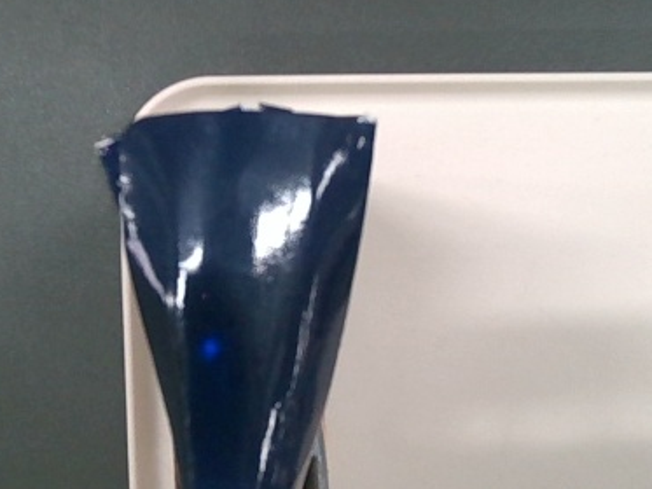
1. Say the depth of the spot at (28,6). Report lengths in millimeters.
about 249 mm
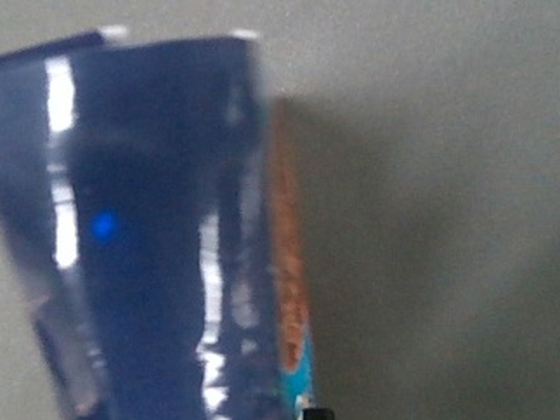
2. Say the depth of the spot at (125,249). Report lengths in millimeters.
about 114 mm
